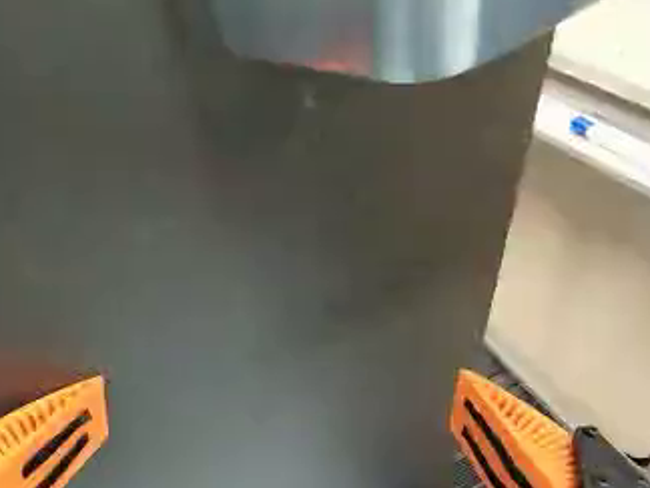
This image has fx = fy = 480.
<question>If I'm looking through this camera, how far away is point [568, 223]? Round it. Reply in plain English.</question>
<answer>It's 93cm away.</answer>
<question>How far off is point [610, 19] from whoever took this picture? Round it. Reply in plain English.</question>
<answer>Somewhere near 61cm.</answer>
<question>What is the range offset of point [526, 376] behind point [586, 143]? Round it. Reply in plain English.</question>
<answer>Just about 50cm.</answer>
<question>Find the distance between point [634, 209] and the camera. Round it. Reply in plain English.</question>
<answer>Around 81cm.</answer>
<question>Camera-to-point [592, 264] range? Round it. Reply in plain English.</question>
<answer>It's about 91cm away.</answer>
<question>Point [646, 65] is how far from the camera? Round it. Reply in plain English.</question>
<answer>It's about 60cm away.</answer>
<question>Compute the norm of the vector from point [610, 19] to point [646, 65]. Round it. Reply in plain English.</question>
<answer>approx 7cm</answer>
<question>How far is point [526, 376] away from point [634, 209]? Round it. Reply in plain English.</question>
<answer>That's roughly 47cm.</answer>
